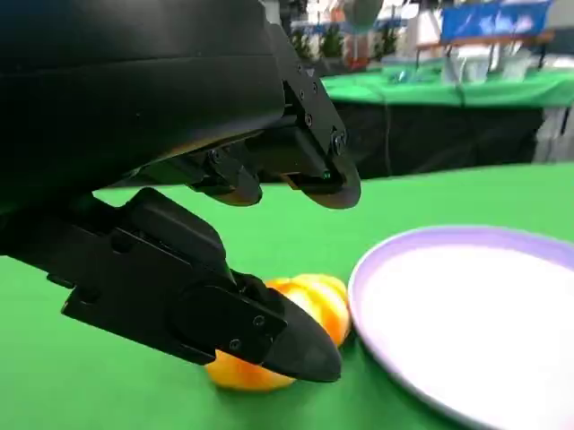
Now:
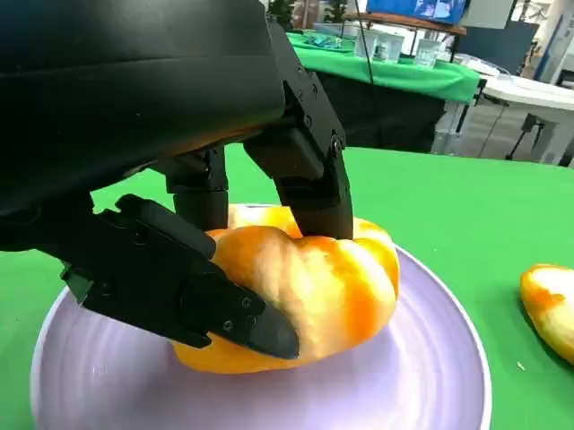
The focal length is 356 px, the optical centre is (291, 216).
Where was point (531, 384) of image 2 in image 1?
out of view
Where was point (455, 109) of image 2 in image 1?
[555, 114]
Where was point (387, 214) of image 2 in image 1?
[538, 227]
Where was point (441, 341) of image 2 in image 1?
out of view
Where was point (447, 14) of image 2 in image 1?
[528, 27]
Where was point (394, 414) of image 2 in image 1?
out of view
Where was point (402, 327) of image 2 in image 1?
out of view
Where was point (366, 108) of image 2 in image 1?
[460, 130]
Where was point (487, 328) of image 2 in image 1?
out of view
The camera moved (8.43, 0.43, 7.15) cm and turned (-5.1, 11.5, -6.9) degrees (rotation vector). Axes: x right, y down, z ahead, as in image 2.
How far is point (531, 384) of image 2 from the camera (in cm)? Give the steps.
In image 1: out of view, so can't triangulate
Depth by eye ≈ 17.3 cm
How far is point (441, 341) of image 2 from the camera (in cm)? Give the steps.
In image 1: out of view, so can't triangulate
Depth by eye ≈ 17.3 cm
